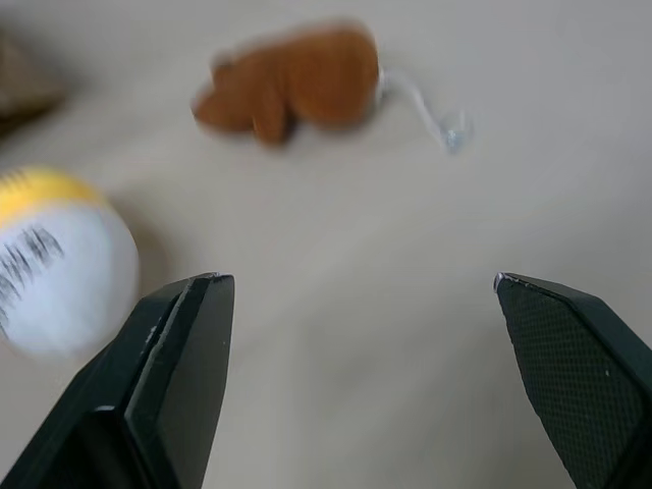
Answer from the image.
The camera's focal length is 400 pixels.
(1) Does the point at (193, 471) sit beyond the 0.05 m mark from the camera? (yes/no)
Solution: yes
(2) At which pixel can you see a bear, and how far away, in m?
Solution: (291, 82), 0.22 m
